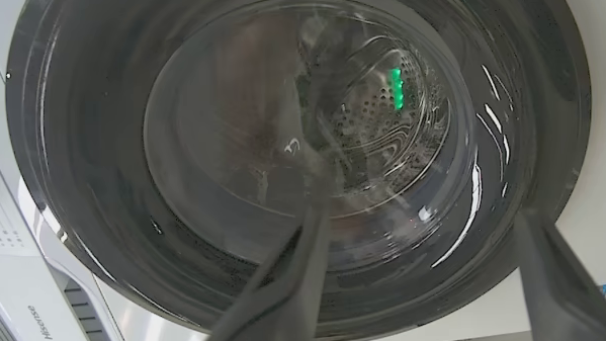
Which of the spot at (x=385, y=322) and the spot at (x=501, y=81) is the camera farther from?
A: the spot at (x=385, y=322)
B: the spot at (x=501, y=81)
A: the spot at (x=385, y=322)
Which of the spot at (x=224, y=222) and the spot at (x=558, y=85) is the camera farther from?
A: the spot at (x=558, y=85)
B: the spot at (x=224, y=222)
B: the spot at (x=224, y=222)
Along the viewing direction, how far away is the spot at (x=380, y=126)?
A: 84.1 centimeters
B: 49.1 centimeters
B: 49.1 centimeters
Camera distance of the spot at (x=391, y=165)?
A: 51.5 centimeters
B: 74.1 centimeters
A: 51.5 centimeters
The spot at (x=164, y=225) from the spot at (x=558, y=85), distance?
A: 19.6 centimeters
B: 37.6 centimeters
B: 37.6 centimeters
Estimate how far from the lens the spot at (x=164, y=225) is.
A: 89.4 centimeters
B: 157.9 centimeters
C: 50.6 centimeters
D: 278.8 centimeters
C: 50.6 centimeters
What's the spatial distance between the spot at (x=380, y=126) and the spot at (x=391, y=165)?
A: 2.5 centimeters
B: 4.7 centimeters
B: 4.7 centimeters
